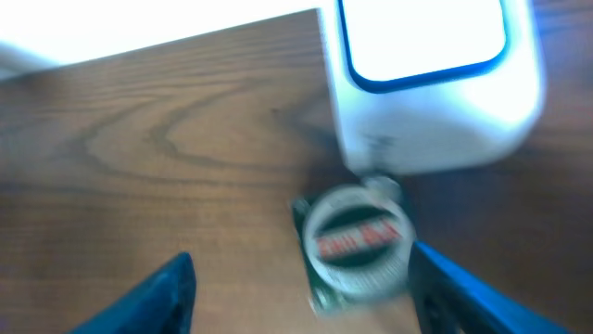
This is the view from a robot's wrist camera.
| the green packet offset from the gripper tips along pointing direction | 63 mm |
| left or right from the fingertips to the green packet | right |
